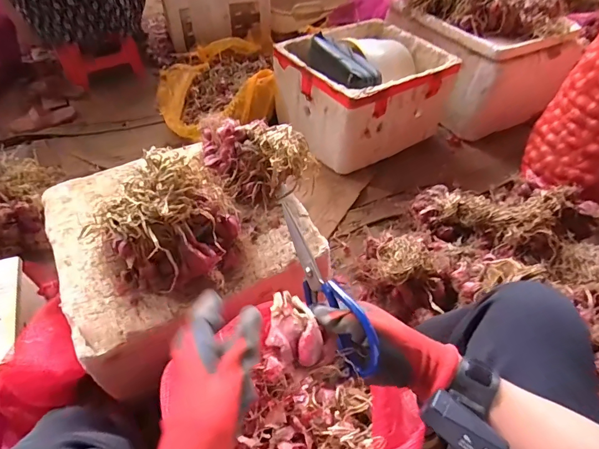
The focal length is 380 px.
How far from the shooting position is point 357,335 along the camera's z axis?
0.36 m

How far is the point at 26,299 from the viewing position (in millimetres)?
786

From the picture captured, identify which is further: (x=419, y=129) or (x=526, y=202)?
(x=419, y=129)

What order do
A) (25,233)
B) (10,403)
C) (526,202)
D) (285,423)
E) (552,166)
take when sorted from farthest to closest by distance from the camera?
1. (552,166)
2. (526,202)
3. (25,233)
4. (10,403)
5. (285,423)

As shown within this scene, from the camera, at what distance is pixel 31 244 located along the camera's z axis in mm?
956

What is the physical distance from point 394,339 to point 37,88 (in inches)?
69.56

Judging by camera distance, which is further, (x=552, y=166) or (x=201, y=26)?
(x=201, y=26)

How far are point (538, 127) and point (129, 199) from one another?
1344mm

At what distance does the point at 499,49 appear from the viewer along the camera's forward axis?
4.065 feet

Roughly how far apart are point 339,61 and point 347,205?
17.35 inches

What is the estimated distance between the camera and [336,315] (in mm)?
368

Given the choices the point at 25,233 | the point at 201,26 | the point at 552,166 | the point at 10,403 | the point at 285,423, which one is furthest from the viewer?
the point at 201,26

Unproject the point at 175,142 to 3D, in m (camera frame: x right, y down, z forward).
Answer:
(-0.432, -0.285, 1.311)

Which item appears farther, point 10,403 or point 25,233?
point 25,233

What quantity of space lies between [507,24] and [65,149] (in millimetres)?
1612

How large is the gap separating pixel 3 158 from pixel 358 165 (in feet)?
3.42

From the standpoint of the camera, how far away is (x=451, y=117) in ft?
4.87

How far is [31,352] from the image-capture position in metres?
0.63

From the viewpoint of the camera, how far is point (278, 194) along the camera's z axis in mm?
757

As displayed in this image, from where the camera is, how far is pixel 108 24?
144.0cm

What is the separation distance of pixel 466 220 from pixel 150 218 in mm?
840

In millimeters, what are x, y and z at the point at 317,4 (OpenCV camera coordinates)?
(93, -1129, 1932)

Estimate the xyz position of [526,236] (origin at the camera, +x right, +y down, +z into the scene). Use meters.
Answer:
(0.584, 0.031, 0.967)
